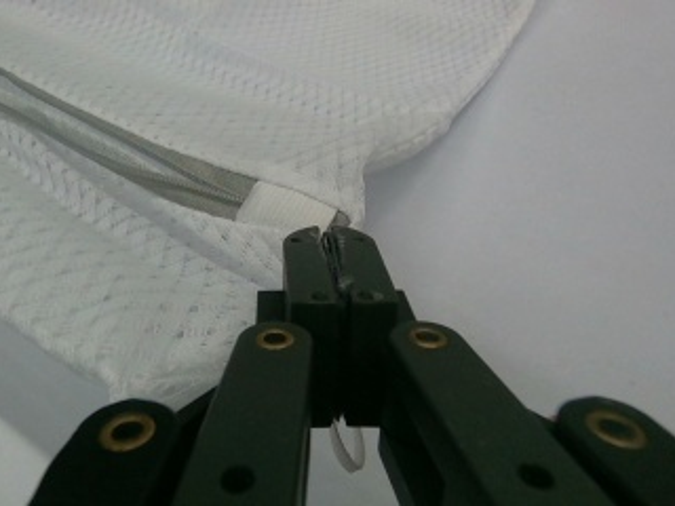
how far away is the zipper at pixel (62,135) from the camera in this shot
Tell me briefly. It's about 7 inches away.
